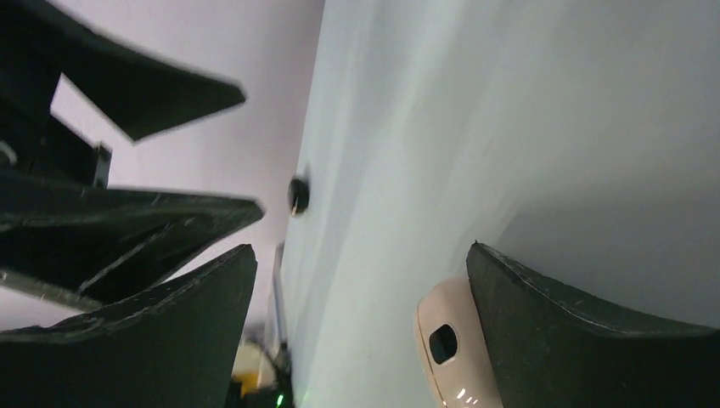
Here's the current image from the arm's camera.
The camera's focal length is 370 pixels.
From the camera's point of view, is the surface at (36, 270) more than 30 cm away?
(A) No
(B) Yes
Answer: (A) No
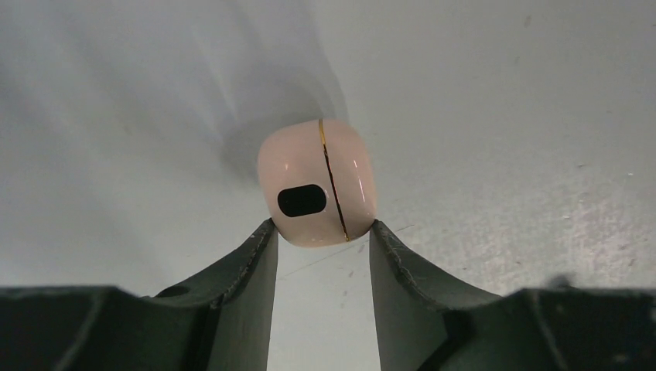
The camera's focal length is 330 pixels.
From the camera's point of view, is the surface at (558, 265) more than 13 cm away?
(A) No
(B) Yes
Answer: (B) Yes
